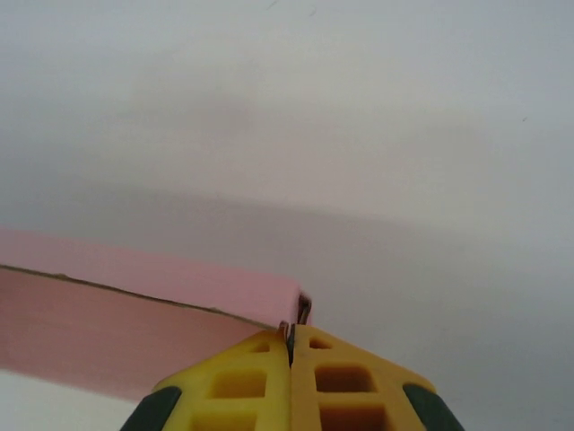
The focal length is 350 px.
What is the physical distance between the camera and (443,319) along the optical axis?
19.9 cm

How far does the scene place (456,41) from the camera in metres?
0.288

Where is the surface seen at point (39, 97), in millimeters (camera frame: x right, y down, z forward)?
(-208, -98, 289)

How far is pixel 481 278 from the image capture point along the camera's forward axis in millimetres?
207

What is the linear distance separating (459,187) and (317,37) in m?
0.174

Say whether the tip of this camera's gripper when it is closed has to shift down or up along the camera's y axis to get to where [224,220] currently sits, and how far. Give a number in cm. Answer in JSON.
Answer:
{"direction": "up", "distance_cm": 3.2}

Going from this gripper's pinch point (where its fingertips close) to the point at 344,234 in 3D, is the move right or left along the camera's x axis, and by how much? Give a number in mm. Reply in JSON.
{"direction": "right", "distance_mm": 35}

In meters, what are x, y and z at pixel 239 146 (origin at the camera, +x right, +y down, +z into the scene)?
(-0.036, -0.050, 0.257)

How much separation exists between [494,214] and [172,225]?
210mm

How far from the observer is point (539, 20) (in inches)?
11.54

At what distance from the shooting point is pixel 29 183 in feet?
0.833

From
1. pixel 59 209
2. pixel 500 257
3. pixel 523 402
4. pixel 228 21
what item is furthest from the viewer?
pixel 228 21

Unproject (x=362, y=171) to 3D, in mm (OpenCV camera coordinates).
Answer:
(51, -30, 243)

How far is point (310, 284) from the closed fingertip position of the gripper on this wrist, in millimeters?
119

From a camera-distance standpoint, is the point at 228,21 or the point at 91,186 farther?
the point at 228,21

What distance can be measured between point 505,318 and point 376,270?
0.076 meters

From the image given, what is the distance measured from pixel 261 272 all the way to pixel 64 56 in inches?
10.68

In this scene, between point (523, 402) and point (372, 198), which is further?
point (372, 198)

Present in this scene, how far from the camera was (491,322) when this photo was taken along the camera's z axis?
19.6 cm

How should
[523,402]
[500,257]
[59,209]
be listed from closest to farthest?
[523,402] < [500,257] < [59,209]

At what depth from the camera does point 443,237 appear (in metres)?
0.219

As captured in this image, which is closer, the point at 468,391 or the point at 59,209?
the point at 468,391

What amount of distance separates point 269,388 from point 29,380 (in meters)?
0.206

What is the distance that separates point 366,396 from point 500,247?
0.635 ft

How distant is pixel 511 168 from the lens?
9.32 inches

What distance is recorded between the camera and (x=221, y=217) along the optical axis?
23.4 centimetres

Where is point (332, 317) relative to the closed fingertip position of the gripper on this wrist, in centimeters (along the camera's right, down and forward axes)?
(2.4, 2.4, 10.9)
